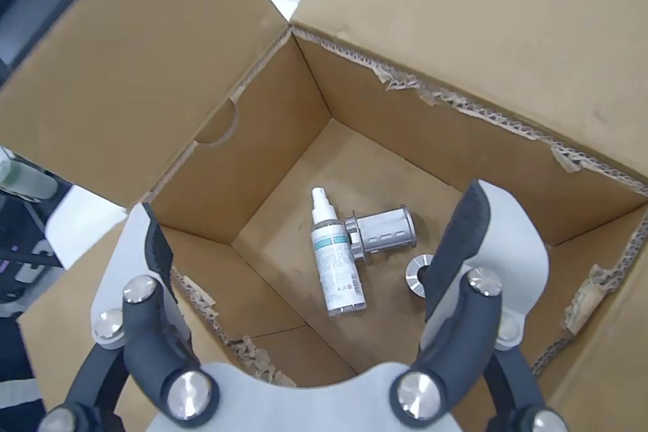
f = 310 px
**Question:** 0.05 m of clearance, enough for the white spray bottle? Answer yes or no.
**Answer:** Yes

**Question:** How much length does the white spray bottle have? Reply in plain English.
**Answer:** I make the white spray bottle about 0.134 m.

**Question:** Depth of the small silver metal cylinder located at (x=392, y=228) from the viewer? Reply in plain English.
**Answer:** The depth is 0.306 m.

